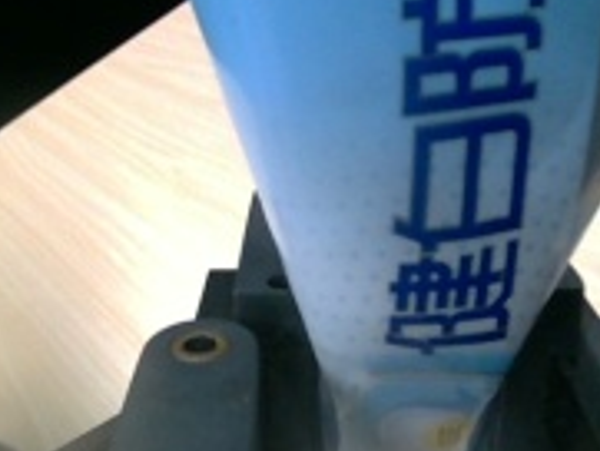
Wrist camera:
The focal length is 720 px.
The depth of pixel x=14, y=406 is 37.7 centimetres.
From where the picture was taken, pixel x=187, y=67 is about 56.0 centimetres away.
Pixel x=14, y=406 and pixel x=187, y=67 sit about 28.9 centimetres from each other.
The distance from the camera to pixel x=167, y=376 is 7.0 centimetres.
Between pixel x=518, y=389 and pixel x=54, y=11, the one more in the foreground is pixel x=518, y=389.
A string stretched from pixel x=167, y=67 to pixel x=167, y=376 would measure 52.6 centimetres.
The distance from the camera to pixel x=4, y=28 comes out to 115.6 centimetres.
